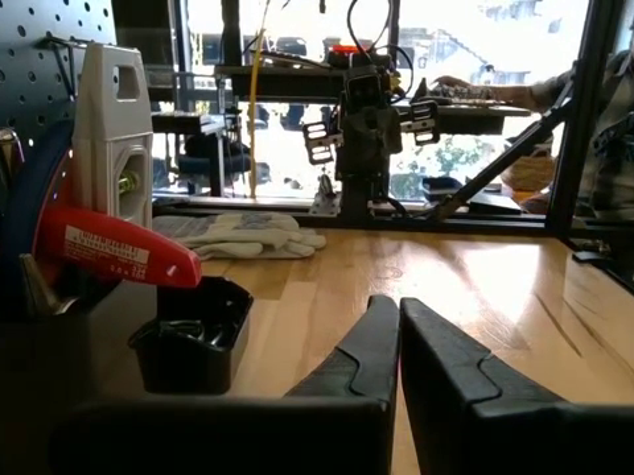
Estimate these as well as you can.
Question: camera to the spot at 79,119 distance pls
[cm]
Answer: Depth: 18.2 cm.

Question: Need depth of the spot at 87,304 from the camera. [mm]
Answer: Depth: 186 mm.

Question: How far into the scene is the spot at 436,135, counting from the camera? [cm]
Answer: The depth is 57.4 cm.

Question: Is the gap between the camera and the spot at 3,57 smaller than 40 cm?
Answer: yes

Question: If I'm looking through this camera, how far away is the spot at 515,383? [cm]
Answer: Maybe 6.1 cm.

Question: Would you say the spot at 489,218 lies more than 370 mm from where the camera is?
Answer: yes

